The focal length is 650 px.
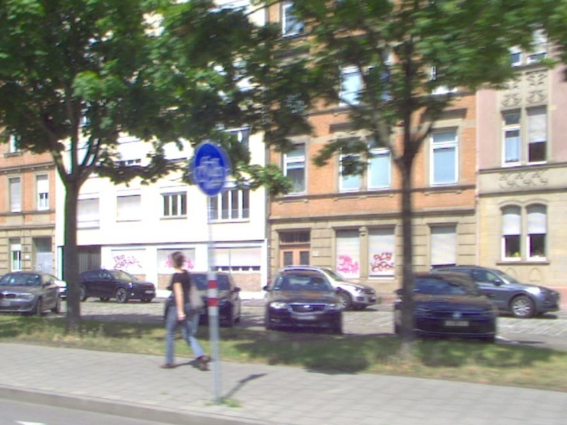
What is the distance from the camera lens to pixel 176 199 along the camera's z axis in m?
35.3

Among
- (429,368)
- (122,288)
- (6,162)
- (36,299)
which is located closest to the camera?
(429,368)

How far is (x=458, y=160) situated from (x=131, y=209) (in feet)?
55.7

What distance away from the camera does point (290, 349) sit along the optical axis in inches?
429

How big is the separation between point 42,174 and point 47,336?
27209 mm

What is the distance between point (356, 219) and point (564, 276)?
8423mm

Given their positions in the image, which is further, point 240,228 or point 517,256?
point 240,228

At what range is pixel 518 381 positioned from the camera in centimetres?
822

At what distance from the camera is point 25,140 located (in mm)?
13159

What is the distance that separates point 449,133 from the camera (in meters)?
26.9

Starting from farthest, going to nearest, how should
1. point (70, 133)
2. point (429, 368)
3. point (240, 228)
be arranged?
point (240, 228), point (70, 133), point (429, 368)

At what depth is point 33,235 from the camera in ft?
123

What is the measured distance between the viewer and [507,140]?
2574 centimetres

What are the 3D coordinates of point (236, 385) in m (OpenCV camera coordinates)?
(-0.61, 2.16, 8.26)

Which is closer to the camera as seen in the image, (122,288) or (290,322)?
(290,322)

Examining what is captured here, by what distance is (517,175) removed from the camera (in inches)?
992

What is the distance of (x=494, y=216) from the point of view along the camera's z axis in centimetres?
2551

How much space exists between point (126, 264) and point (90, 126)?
22.1 m

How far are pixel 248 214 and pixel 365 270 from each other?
9.49 m

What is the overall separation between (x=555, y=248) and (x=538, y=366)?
15809 mm

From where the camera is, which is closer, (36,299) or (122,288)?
(36,299)

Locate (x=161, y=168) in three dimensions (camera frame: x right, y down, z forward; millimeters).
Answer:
(-2564, -886, 13662)

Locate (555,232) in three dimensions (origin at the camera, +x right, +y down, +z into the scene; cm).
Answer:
(988, 76, 2426)
